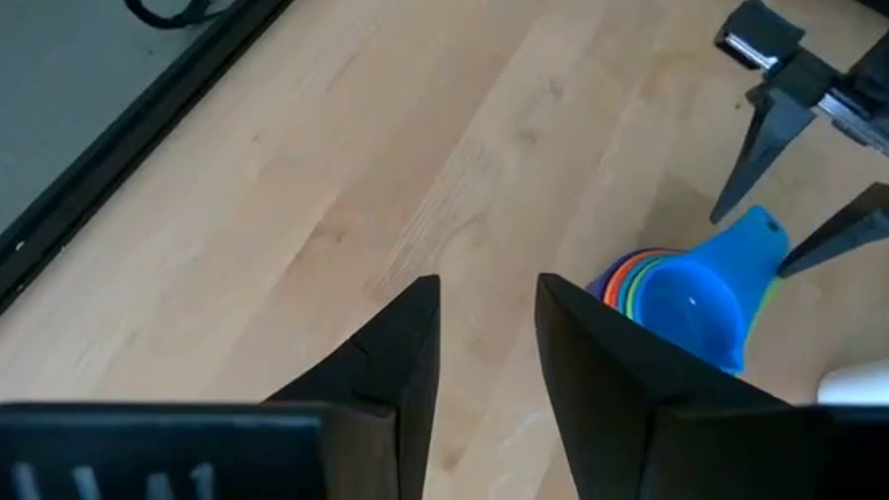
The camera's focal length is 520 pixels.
Sideways, where's the light blue cup compared to the fingertips? A rough figure will do.
Answer: To be in line with the light blue cup, the fingertips should slide 0.13m right.
Compute the distance along the gripper's forward axis from the finger tips to the light blue cup. A rough figure will do.
Answer: Only counting the approach direction, the light blue cup is forward of the fingertip plane by 0.15m.
